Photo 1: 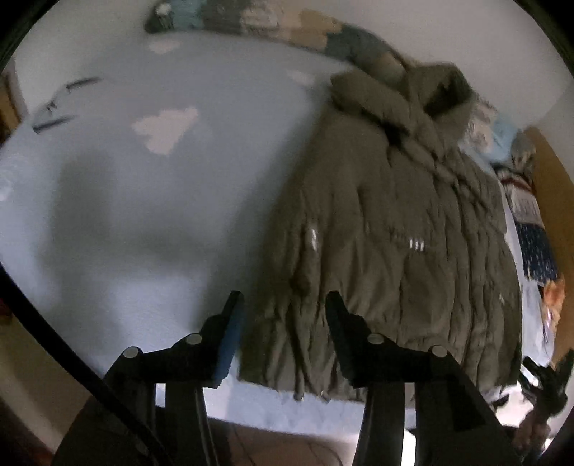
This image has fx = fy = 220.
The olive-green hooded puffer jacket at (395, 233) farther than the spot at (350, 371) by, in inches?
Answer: 5.6 inches
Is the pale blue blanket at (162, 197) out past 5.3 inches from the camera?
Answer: yes
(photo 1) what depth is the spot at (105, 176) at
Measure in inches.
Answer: 7.4 inches
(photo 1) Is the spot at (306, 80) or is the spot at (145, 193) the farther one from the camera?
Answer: the spot at (306, 80)
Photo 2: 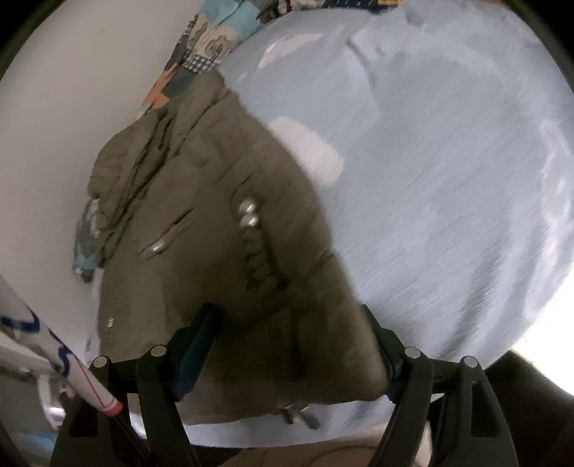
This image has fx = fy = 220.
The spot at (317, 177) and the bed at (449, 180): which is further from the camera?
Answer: the spot at (317, 177)
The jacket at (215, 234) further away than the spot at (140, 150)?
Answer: no
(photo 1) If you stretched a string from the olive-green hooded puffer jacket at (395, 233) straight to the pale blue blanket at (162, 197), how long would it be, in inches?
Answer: 9.7 inches
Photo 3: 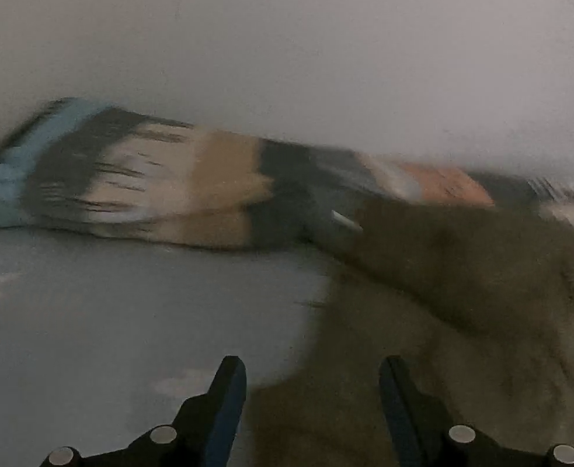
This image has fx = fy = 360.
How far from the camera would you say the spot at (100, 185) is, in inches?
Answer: 21.7 inches
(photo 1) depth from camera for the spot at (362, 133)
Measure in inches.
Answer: 10.4 inches
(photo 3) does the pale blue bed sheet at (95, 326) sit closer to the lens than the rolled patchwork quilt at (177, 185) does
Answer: yes
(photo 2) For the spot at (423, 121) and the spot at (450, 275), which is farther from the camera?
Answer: the spot at (423, 121)
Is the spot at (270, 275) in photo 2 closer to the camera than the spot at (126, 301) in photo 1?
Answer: yes
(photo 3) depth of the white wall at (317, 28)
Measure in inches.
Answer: 32.9 inches
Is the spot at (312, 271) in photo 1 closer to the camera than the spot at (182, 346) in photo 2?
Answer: no
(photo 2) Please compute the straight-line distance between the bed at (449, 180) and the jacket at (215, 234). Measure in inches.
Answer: 5.7 inches
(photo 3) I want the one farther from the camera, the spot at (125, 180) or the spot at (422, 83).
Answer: the spot at (422, 83)
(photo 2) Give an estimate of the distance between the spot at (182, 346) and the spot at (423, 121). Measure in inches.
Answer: 7.2 inches
